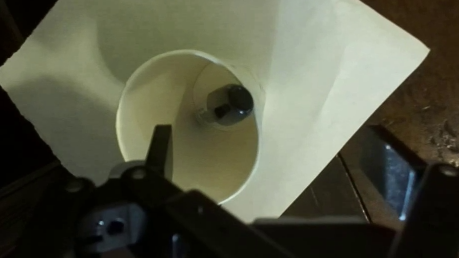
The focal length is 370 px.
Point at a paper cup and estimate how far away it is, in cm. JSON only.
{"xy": [215, 153], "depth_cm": 23.7}
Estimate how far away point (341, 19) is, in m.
0.273
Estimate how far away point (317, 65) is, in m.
0.283
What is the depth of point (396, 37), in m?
0.266
